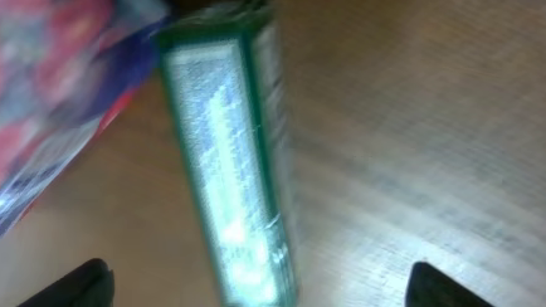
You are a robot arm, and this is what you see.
[INFO] farther item, the spot at (486,92) vs the spot at (135,28): spot at (486,92)
[INFO] the spot at (442,22) camera distance (mm): 119
[INFO] the spot at (67,151) observed depth (mm): 99
[INFO] the spot at (96,186) distance from viewpoint (mm): 164
[INFO] sensor-to-spot at (262,135) distance (mm): 105
[INFO] the spot at (486,92) distance from the spot at (100,88) (mm): 111
[INFO] straight-line distance the spot at (262,135) to the spot at (442,22) (mm): 64
